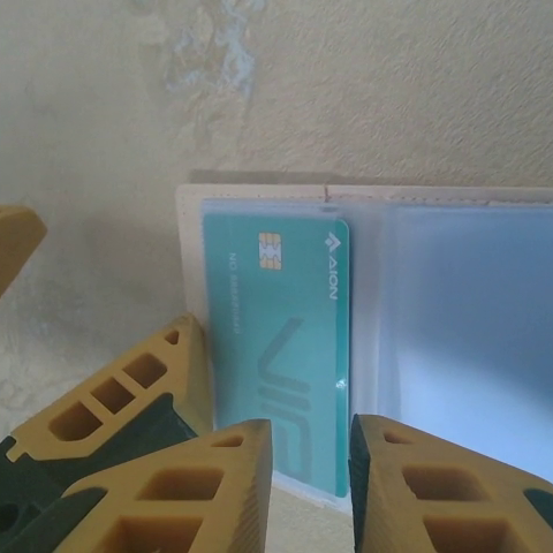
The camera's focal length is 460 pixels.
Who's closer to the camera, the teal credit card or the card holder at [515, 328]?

The card holder.

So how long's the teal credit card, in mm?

About 86 mm.

